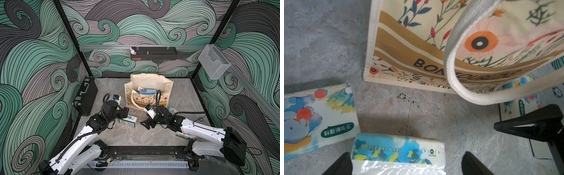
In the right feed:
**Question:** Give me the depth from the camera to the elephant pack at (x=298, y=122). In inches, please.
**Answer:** 7.2 inches.

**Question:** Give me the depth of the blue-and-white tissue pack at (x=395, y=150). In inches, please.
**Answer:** 8.0 inches.

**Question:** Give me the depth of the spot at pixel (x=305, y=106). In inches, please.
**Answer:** 7.5 inches.

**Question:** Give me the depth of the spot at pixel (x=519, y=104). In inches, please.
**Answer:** 15.2 inches.

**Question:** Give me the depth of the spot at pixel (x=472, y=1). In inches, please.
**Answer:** 4.0 inches.

